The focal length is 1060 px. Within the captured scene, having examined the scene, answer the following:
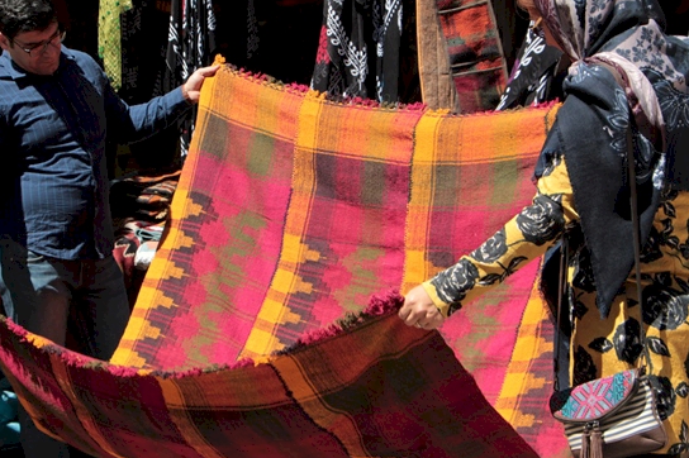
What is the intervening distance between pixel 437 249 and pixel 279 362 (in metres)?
1.02

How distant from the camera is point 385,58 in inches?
151

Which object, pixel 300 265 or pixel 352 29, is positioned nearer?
pixel 300 265

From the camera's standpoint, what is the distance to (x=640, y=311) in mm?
2000

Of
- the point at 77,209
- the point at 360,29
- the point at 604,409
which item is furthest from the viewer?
the point at 360,29

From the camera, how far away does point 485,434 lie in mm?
2207

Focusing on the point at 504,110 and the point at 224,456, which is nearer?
the point at 224,456

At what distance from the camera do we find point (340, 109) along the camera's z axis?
3.27 m

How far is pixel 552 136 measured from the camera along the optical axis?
202 cm

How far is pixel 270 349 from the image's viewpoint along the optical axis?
10.3 feet

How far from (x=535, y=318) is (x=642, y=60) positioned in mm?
1088

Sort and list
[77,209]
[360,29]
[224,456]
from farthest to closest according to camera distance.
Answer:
[360,29], [77,209], [224,456]

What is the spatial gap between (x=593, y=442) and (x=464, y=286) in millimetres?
368

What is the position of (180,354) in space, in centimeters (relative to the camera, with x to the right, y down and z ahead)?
(-48, 37, 310)

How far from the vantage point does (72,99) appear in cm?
302

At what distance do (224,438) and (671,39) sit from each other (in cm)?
127

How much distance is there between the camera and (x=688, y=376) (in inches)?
81.2

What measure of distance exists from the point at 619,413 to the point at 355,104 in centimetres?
156

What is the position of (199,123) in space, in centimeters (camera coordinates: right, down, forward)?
(-46, -33, 332)

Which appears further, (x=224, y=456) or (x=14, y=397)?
(x=14, y=397)

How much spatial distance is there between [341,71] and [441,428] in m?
1.94

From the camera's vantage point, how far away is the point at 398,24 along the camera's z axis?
3821 millimetres

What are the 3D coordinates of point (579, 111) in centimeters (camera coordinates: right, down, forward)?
(43, -21, 197)
